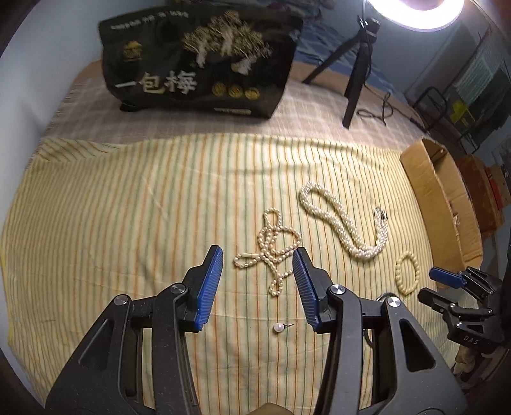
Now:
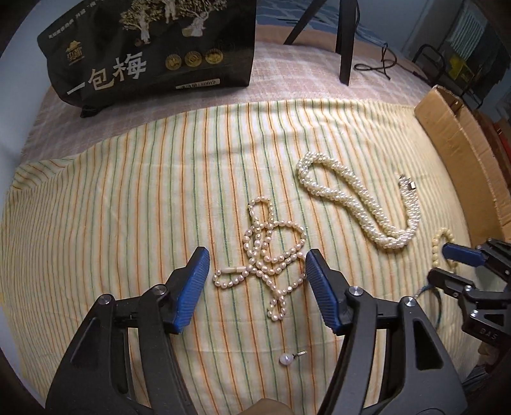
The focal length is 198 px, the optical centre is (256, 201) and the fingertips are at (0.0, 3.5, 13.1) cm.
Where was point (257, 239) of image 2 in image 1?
[268, 236]
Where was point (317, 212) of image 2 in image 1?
[310, 225]
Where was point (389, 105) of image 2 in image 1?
[379, 149]
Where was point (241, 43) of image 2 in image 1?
[275, 87]
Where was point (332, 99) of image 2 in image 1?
[333, 141]
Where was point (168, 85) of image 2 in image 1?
[209, 105]
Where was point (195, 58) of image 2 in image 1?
[237, 91]
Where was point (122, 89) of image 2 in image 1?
[168, 97]
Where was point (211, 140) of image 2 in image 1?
[241, 161]
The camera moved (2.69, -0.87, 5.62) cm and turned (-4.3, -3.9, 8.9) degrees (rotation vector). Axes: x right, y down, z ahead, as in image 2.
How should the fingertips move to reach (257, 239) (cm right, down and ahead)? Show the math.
Same point in image 1: (268, 236)
Lens distortion: too large to triangulate
Depth ≈ 12.7 cm
Right of the camera = (x − centre x) × depth / focal length = (257 − 256) × 12.7 / 198 = 0.1 cm
Down from the camera = (y − centre y) × depth / focal length = (239 − 201) × 12.7 / 198 = 2.4 cm
Offset = (right, down, depth) − fingertips = (0.1, 2.4, 12.7) − (0.0, 3.5, 13.1) = (0.1, -1.1, -0.4) cm
Between the fingers? maybe
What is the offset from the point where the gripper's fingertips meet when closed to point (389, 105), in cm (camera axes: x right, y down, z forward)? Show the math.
Same point in image 1: (379, 149)
Lens distortion: too large to triangulate
Depth ≈ 20.3 cm
Right of the camera ≈ 18.6 cm
Down from the camera ≈ -13.4 cm
Offset = (right, down, depth) − fingertips = (18.6, -13.4, 20.3) − (0.0, 3.5, 13.1) = (18.6, -16.9, 7.2) cm
Between the fingers? no
